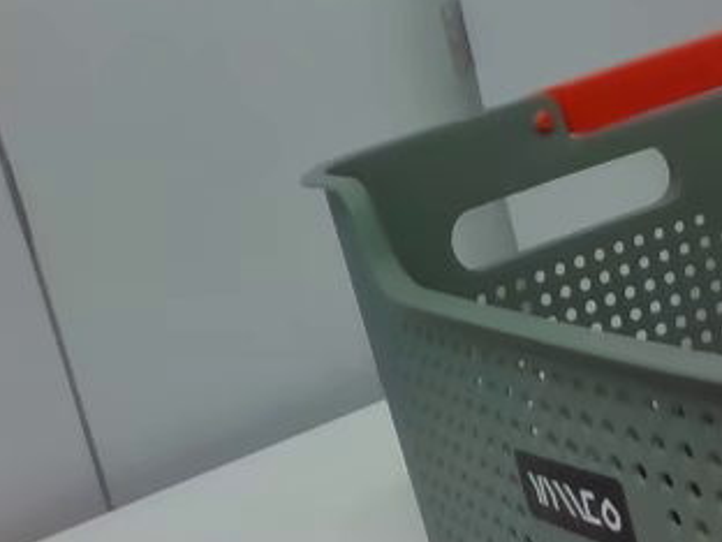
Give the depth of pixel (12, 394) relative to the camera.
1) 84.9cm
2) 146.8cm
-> 1
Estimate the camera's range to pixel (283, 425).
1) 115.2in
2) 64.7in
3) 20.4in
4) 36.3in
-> 4
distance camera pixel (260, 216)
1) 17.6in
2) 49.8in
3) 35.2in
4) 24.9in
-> 3
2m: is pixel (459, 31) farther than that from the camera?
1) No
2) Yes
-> 1
